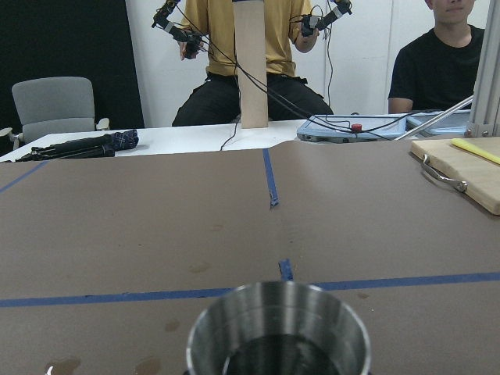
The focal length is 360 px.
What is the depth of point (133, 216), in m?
0.438
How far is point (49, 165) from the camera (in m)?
0.648
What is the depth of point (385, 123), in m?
1.085
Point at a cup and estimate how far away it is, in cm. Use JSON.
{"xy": [277, 332], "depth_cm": 23.3}
